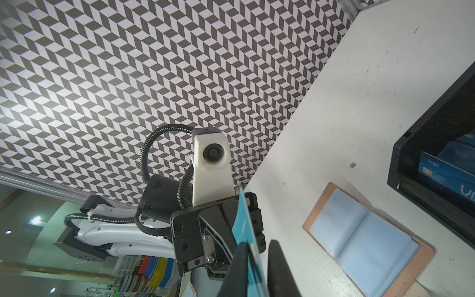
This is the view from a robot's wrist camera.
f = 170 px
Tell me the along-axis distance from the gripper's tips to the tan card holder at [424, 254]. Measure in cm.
Approximately 6.5 centimetres
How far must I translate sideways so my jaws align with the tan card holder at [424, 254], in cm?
20.9 centimetres right
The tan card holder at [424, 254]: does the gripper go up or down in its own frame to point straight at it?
Down
